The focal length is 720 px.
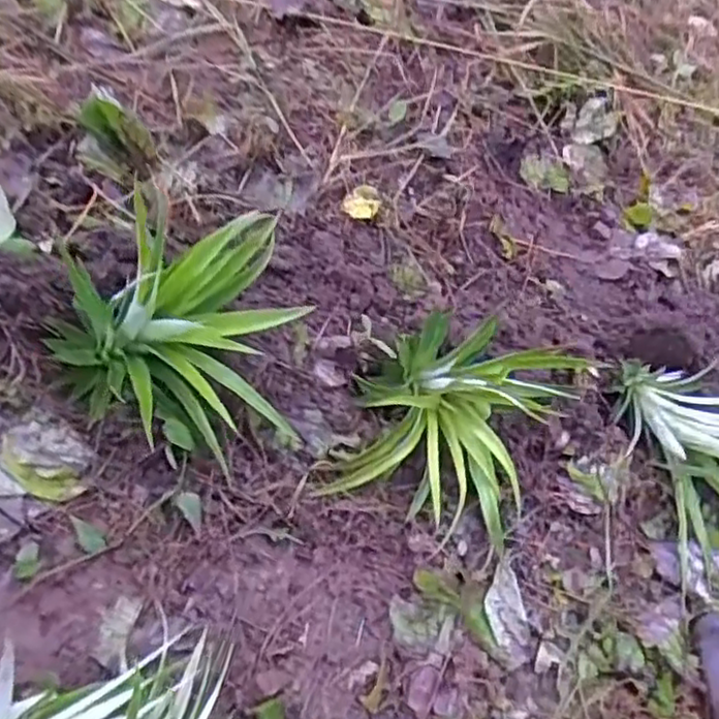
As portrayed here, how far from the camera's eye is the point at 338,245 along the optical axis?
119.7 cm

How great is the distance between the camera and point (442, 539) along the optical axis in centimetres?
104.3

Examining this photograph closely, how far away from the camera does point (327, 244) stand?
118.8 cm

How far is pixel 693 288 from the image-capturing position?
4.916 feet

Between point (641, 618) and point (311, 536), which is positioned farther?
point (641, 618)

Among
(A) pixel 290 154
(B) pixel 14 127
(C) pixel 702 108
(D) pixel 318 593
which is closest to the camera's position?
(D) pixel 318 593

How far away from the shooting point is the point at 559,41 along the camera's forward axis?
1.557m

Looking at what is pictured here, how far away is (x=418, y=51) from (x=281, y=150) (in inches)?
17.14

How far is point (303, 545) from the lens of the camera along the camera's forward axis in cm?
96.9

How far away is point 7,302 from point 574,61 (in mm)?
1271

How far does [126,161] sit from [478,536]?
802 mm

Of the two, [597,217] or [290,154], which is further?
[597,217]

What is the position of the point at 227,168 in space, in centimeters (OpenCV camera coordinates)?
(-22.2, -32.1, 120.5)

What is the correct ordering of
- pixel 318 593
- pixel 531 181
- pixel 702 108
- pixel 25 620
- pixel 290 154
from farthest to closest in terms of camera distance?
pixel 702 108 → pixel 531 181 → pixel 290 154 → pixel 318 593 → pixel 25 620

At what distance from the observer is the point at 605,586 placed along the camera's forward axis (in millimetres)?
1109

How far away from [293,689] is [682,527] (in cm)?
70.1

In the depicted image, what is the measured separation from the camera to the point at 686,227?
5.214 feet

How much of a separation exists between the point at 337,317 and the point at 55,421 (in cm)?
44.9

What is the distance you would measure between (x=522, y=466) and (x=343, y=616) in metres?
0.385

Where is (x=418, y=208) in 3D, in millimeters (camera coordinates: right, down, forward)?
(107, -274, 1298)

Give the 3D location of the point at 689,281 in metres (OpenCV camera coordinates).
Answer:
(0.690, -0.163, 1.507)

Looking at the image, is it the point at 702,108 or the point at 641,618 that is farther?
the point at 702,108

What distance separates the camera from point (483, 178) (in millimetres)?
1420
